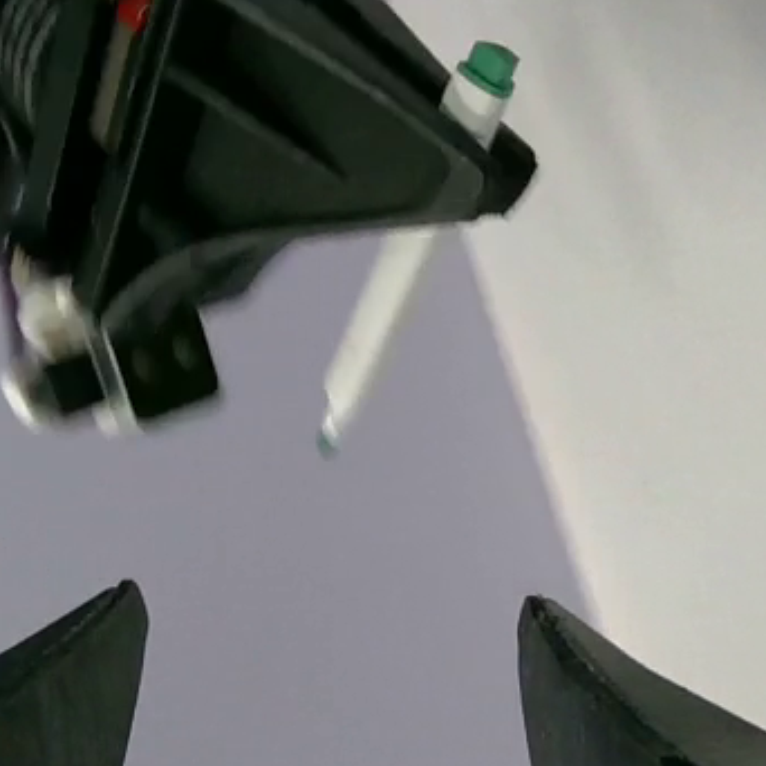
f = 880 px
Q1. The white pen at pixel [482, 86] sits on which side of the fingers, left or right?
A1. right

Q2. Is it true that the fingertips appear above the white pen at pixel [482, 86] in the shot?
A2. no

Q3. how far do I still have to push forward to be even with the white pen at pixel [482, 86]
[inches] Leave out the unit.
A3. 3.7

